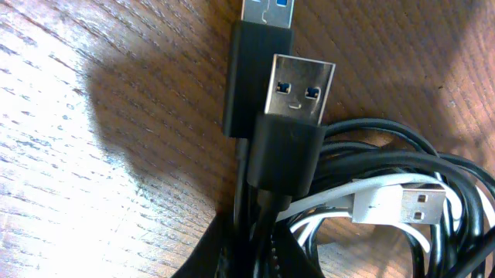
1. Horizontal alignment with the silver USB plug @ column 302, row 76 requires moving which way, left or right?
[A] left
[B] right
B
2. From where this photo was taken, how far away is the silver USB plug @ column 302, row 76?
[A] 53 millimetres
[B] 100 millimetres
A
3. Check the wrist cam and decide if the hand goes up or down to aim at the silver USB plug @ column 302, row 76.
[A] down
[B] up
B
